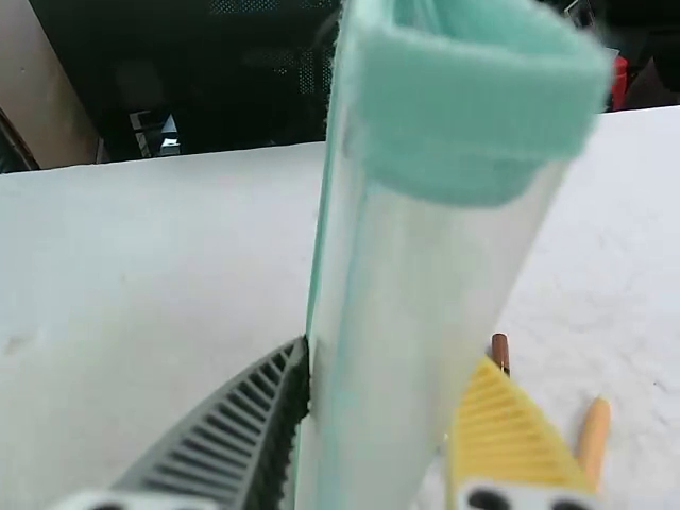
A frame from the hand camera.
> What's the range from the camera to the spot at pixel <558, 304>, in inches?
About 12.4 in
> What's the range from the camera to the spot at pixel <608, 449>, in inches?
About 9.5 in
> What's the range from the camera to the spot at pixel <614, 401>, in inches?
About 10.3 in
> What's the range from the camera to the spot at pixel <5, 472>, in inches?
About 9.1 in
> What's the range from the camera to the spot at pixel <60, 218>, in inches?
About 15.1 in
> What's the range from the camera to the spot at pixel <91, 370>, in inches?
About 10.9 in
